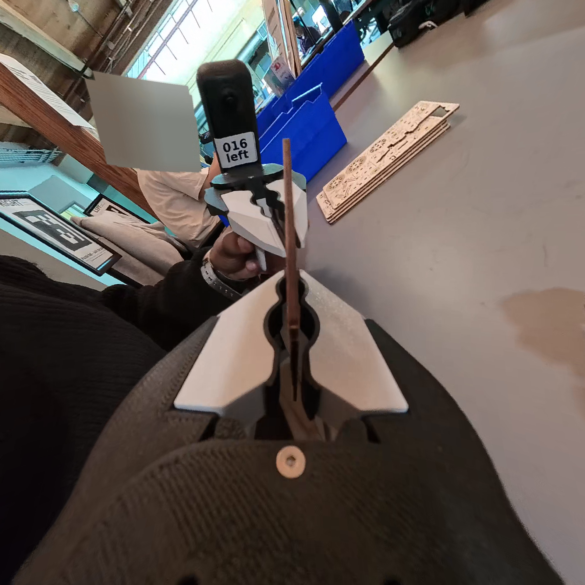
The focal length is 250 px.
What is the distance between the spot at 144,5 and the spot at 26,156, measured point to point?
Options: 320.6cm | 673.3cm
320.6cm
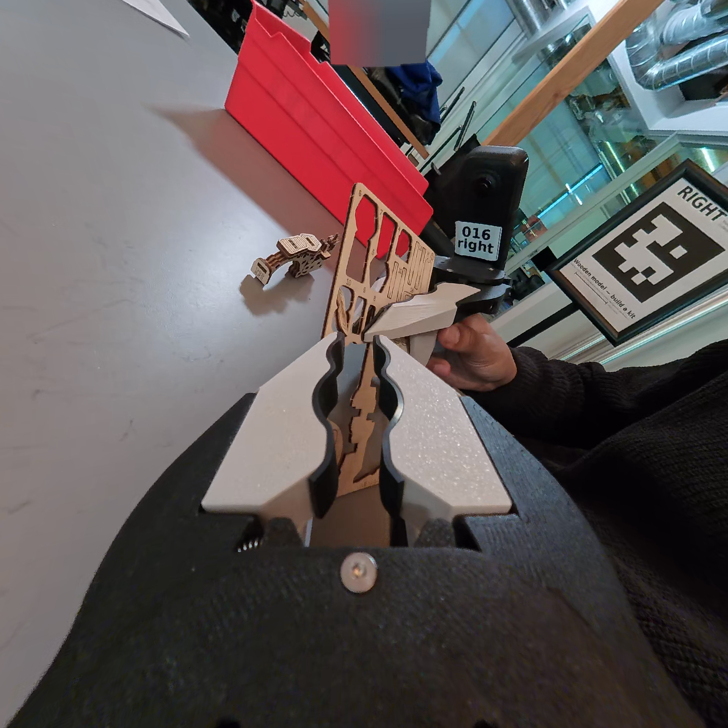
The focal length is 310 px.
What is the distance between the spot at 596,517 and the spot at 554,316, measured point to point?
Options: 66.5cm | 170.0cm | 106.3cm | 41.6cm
66.5cm
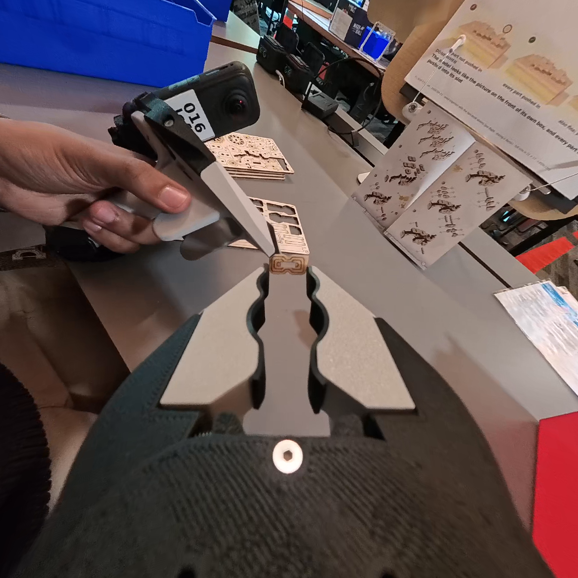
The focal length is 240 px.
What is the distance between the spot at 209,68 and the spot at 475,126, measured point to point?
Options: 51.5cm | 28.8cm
51.5cm
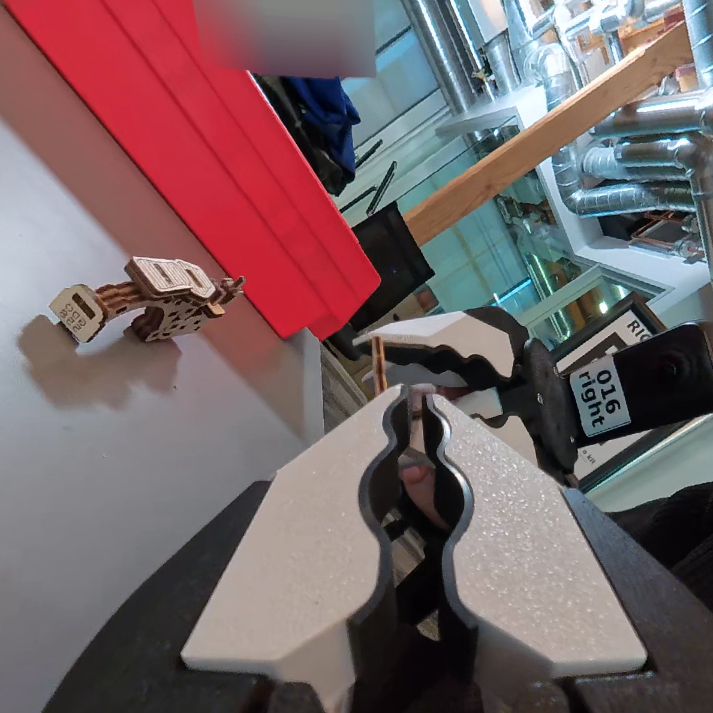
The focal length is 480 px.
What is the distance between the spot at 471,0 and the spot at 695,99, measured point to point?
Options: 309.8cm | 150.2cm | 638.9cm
309.8cm
